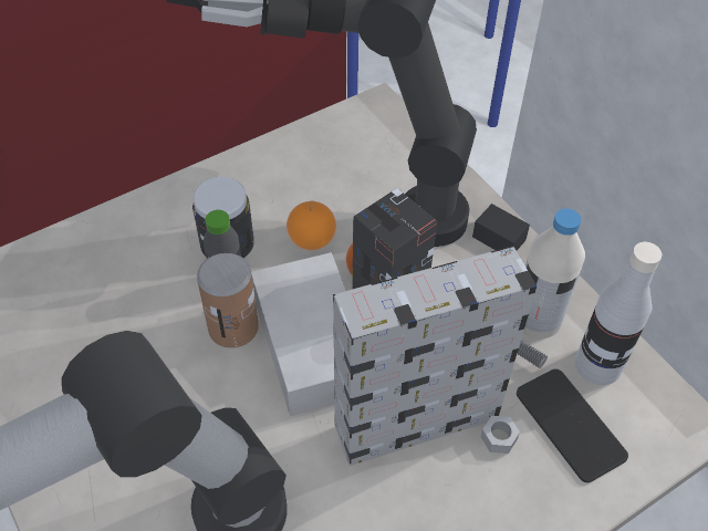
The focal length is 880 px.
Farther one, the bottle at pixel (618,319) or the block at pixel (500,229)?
the block

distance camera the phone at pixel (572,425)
1066 millimeters

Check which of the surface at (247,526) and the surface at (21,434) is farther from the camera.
the surface at (247,526)

